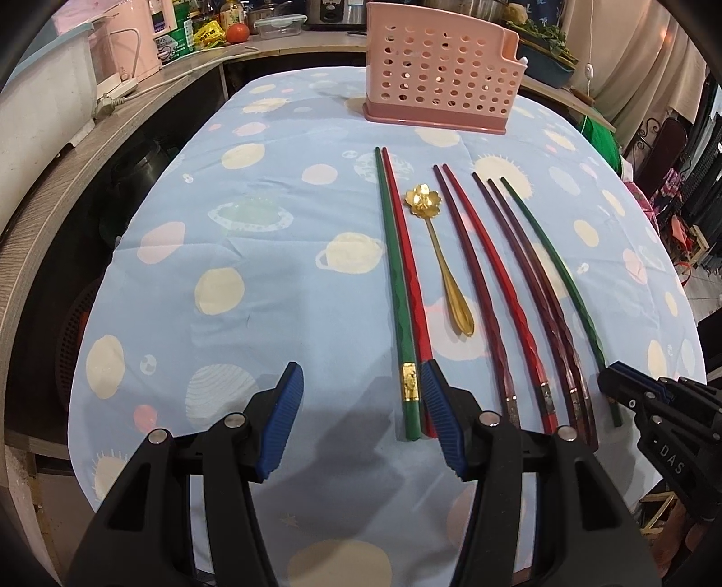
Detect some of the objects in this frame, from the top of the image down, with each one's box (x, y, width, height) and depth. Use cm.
- green chopstick: [375, 147, 46, 294]; 14.5 cm
- red chopstick: [381, 147, 55, 291]; 14.4 cm
- red chopstick: [443, 164, 115, 270]; 13.8 cm
- red chopstick: [433, 165, 88, 263]; 13.5 cm
- green chopstick: [500, 177, 123, 251]; 14.7 cm
- gold spoon: [405, 184, 69, 153]; 19.4 cm

